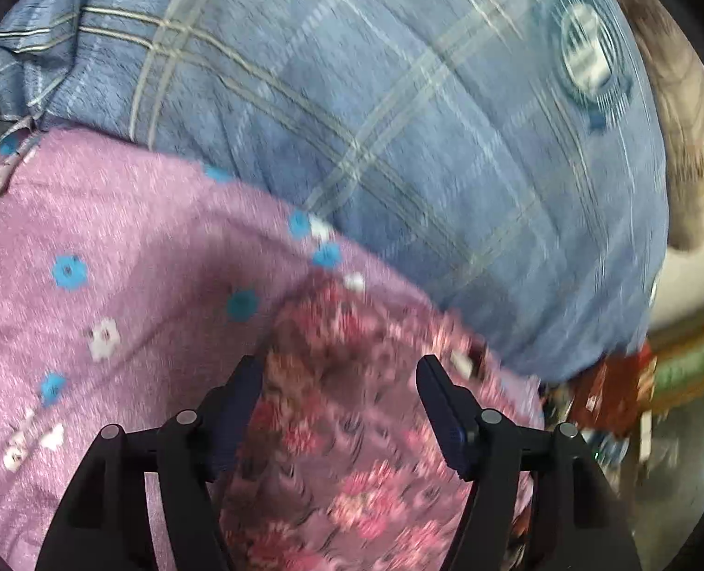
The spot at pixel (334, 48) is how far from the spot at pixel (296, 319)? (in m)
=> 0.150 m.
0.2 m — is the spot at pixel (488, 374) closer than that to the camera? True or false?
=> False.
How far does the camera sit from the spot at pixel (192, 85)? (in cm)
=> 10.0 cm.
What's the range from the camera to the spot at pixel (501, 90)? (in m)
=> 0.126 m.
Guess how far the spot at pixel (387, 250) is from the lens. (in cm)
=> 19.2 cm.
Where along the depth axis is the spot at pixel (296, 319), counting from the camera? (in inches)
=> 6.5 in.
